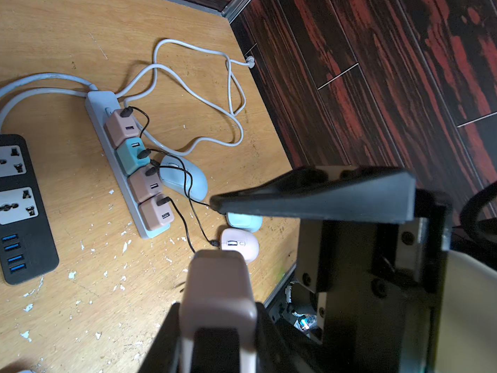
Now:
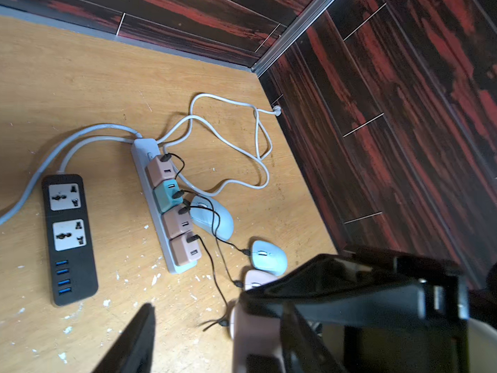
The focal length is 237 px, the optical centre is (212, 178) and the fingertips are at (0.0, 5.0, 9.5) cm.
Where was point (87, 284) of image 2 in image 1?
[45, 258]
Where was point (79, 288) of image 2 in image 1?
[36, 263]
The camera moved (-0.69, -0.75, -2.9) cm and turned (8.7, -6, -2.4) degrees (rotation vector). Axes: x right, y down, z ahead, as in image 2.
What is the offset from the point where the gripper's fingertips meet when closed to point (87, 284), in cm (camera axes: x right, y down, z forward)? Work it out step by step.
Match in image 1: (45, 258)
Lens distortion: small
Without the rotation = (45, 258) rotated by (-8.7, 6, 2.4) degrees = (67, 287)
Parallax in x = 67 - 87 = -20 px
Pixels from centre = 67 - 212 = -145 px
Depth = (focal length * move right - pixels from centre * move ahead) / parallax = (237 * (-0.69) - (-145) * (-2.9)) / (-20) = (-163.53 - 420.5) / (-20) = -584.03 / (-20) = 29.2 cm
Right of the camera ~ -15.4 cm
Down from the camera ~ 12.2 cm
From the fingertips = (right, down, depth) - fingertips = (-15.4, 12.2, 29.2) - (0.0, 5.0, 9.5) = (-15.4, 7.2, 19.7) cm
Between the fingers? no
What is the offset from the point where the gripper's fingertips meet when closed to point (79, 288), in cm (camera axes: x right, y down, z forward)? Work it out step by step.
Match in image 1: (36, 263)
Lens distortion: small
Without the rotation = (36, 263) rotated by (-8.7, 6, 2.4) degrees = (58, 291)
Parallax in x = 58 - 79 = -21 px
Pixels from centre = 58 - 212 = -154 px
Depth = (focal length * move right - pixels from centre * move ahead) / parallax = (237 * (-0.69) - (-154) * (-2.9)) / (-21) = (-163.53 - 446.6) / (-21) = -610.13 / (-21) = 29.1 cm
Right of the camera ~ -16.4 cm
Down from the camera ~ 12.6 cm
From the fingertips = (right, down, depth) - fingertips = (-16.4, 12.6, 29.1) - (0.0, 5.0, 9.5) = (-16.4, 7.6, 19.6) cm
Between the fingers? no
